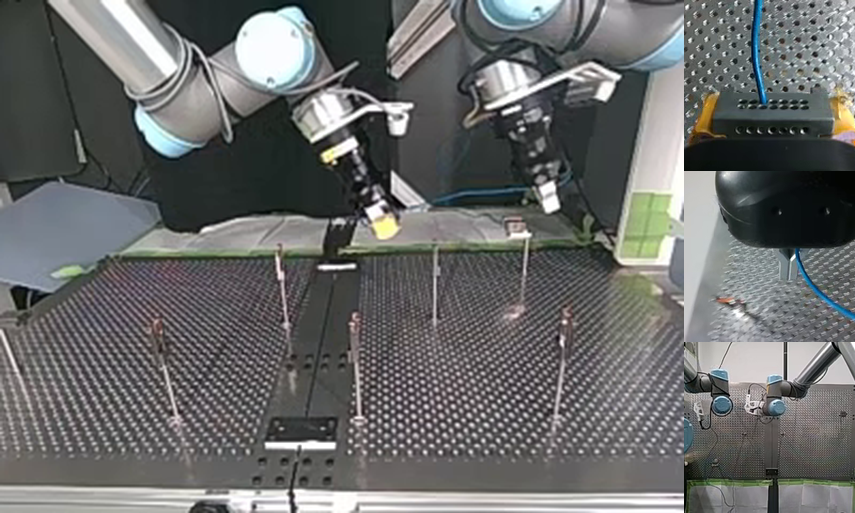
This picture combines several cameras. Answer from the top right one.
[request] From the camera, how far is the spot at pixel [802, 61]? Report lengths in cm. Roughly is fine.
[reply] about 40 centimeters
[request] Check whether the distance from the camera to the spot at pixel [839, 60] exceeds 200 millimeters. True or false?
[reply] true
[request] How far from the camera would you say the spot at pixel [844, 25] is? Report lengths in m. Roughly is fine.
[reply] about 0.39 meters
